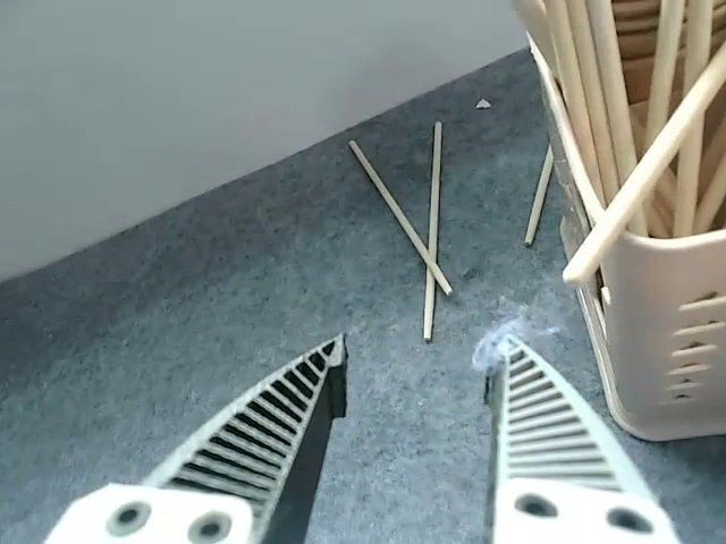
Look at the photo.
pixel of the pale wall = <204, 91>
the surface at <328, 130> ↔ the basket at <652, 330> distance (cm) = 35.0
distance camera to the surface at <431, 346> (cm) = 30.4
